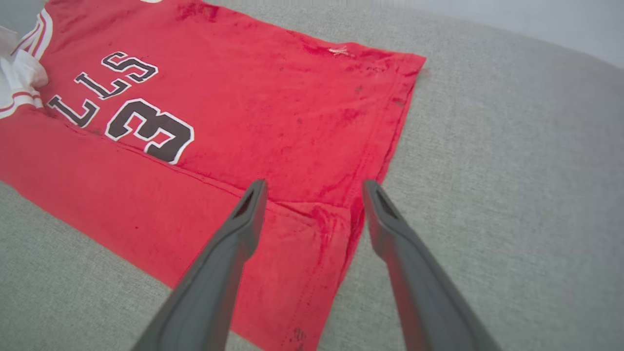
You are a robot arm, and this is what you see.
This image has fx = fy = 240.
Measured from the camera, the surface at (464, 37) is 25 centimeters away.
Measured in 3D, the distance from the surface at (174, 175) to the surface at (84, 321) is 11 centimeters.
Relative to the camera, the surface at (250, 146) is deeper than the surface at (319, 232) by 3 centimeters.
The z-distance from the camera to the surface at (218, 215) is 16 centimeters.
